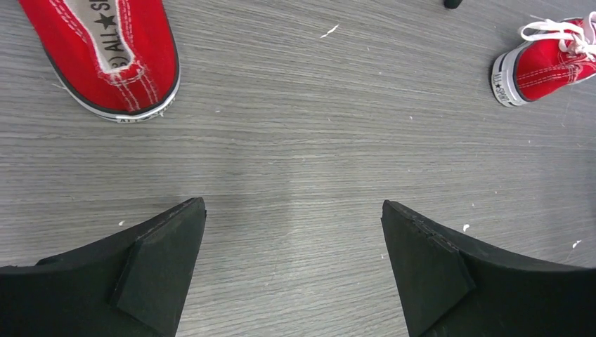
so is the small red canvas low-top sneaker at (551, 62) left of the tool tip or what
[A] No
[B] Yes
A
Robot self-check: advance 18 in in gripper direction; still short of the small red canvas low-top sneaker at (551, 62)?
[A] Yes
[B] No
B
